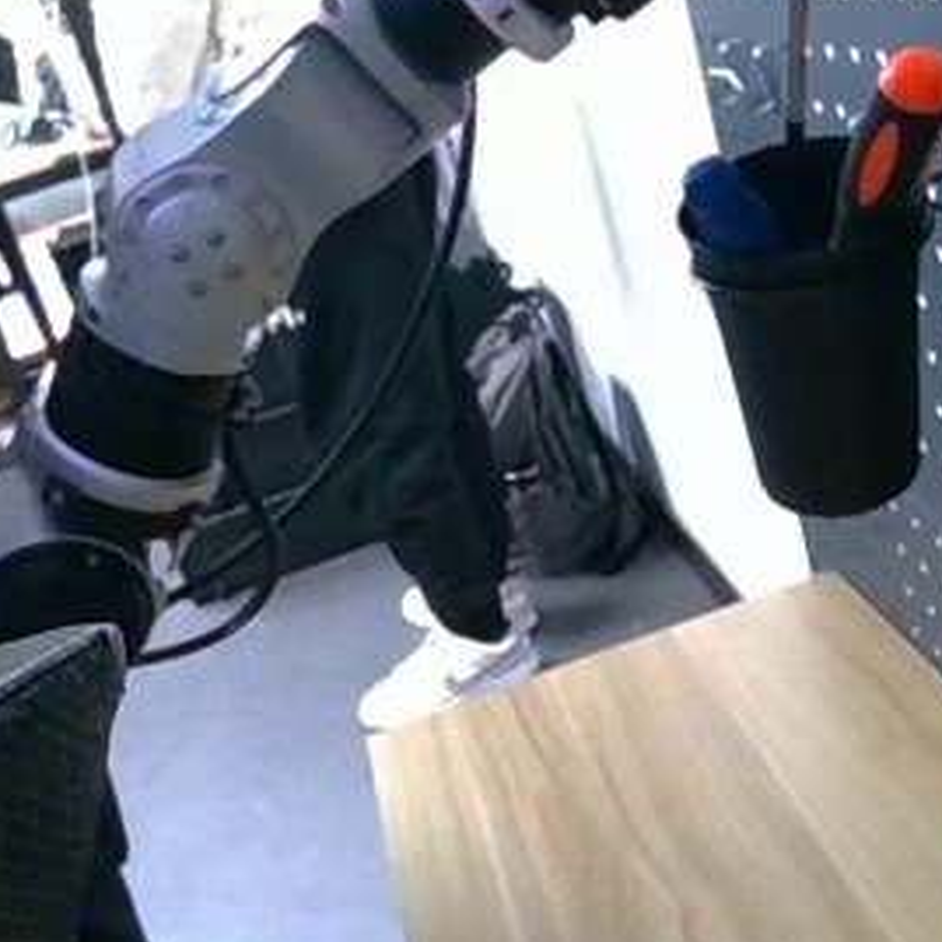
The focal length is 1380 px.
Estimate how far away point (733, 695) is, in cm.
71.1
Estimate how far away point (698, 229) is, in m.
0.437
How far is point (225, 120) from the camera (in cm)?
37.4
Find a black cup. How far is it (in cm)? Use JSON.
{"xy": [817, 323], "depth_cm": 43.4}
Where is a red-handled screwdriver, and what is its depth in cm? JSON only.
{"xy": [901, 124], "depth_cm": 38.8}
